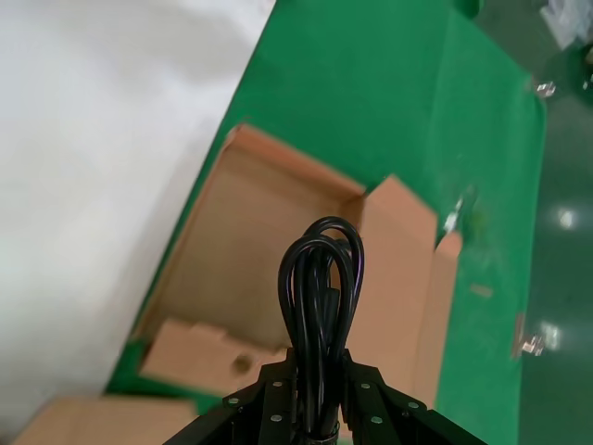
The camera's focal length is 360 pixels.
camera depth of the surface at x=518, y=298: 61.9 cm
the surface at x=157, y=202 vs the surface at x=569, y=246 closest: the surface at x=157, y=202
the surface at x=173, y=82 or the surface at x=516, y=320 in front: the surface at x=173, y=82
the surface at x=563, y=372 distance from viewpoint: 175.0 cm
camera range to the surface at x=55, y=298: 32.3 cm
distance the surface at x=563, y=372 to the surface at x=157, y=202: 212.1 cm
